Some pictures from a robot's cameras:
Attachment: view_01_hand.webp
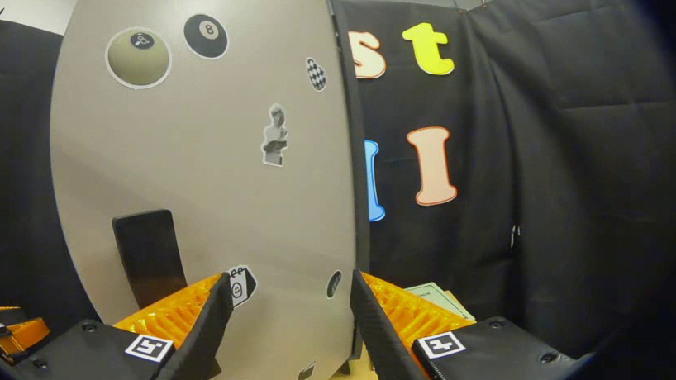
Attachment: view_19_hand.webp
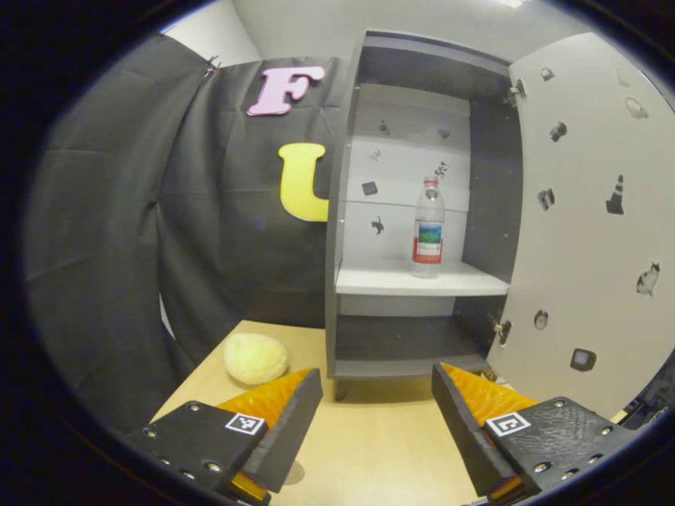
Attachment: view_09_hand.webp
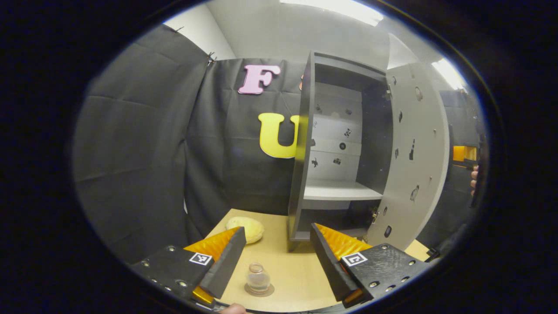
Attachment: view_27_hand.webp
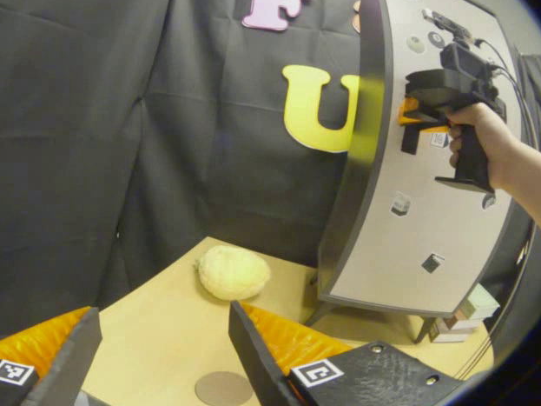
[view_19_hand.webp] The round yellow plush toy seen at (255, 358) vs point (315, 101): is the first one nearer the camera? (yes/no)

yes

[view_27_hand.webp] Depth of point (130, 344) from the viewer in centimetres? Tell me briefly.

Around 42.7 centimetres.

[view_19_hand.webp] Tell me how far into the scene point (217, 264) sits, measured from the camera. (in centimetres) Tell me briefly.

It's about 84.8 centimetres away.

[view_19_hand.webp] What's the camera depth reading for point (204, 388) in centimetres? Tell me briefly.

The camera is 48.3 centimetres from point (204, 388).

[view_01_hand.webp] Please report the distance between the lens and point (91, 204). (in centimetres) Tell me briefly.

I'd say 9.4 centimetres.

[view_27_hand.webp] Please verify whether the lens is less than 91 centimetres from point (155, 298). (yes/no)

yes

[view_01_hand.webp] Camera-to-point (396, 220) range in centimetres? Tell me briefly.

Maybe 66.5 centimetres.

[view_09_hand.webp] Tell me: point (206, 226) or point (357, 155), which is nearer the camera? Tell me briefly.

Point (357, 155) is the nearer one.

